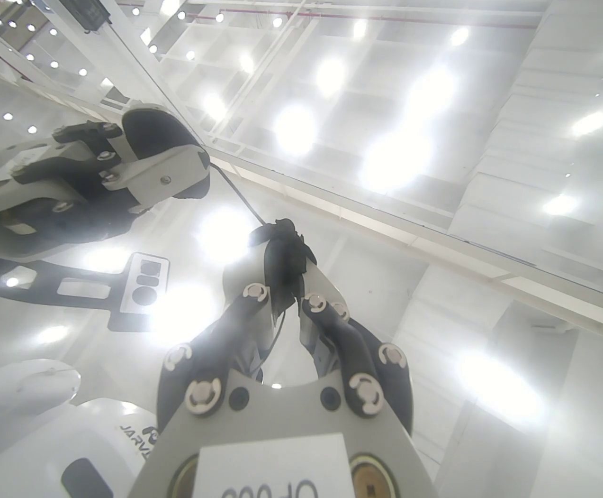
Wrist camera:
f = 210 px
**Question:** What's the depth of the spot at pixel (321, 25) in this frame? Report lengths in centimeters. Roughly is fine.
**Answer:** 610 cm

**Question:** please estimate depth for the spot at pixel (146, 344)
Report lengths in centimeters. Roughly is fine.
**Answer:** 509 cm

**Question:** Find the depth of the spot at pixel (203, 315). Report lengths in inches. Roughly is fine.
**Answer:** 209 in

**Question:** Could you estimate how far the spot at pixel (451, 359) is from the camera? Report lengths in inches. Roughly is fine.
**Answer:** 212 in

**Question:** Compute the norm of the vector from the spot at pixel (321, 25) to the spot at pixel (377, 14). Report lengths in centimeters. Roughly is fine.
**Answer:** 151 cm

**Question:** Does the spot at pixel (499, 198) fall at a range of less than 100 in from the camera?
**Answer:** No

